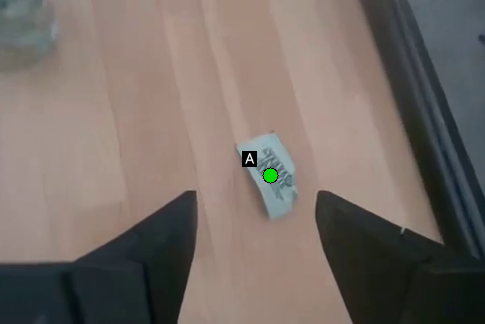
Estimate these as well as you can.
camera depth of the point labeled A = 20.5 cm
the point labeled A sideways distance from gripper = 2.2 cm right
